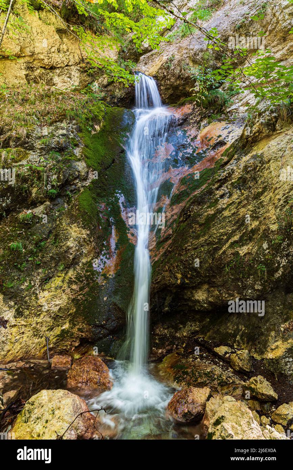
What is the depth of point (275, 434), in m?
2.64
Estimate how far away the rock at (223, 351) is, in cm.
442.2
